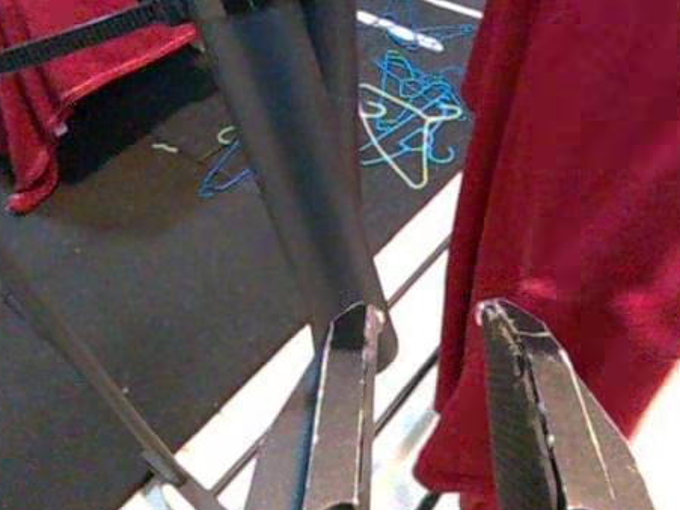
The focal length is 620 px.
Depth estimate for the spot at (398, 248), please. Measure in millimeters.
1156
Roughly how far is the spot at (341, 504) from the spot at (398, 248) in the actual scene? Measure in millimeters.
1094
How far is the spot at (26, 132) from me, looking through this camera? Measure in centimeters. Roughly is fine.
124
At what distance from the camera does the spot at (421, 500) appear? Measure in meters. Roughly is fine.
0.81
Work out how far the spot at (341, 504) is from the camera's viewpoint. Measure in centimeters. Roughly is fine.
7
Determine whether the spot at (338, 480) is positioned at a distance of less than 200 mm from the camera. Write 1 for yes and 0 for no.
1
